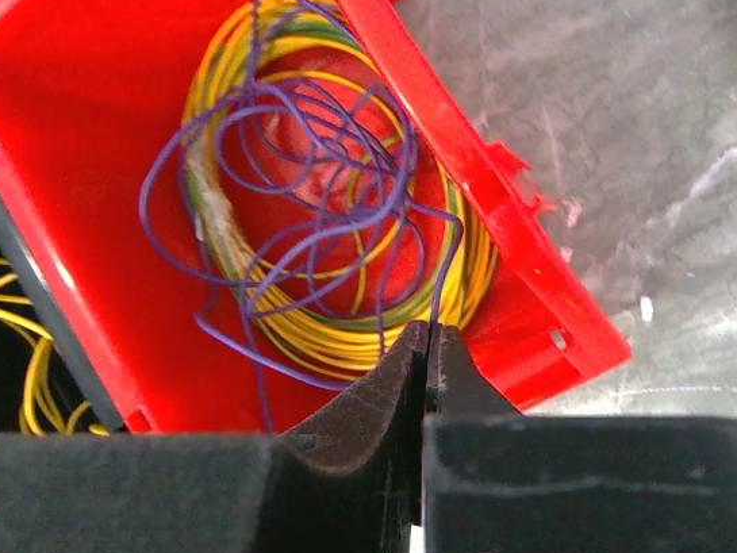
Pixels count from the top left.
Input: Could you estimate how far the spot at x=383, y=283 is from the camera? Use mm. Answer in a sentence.
Output: The spot at x=383, y=283 sits 211 mm from the camera.
Input: Who's closer to the camera, the spot at x=357, y=73 or the spot at x=7, y=157? Answer in a sentence.
Output: Between the spot at x=7, y=157 and the spot at x=357, y=73, the nearer to the camera turns out to be the spot at x=7, y=157.
Input: The spot at x=288, y=103 vs the spot at x=717, y=92: how much deeper into the scene is the first? Use mm. Answer in a sentence.
Output: Compared with the spot at x=717, y=92, the spot at x=288, y=103 is farther from the lens by 42 mm.
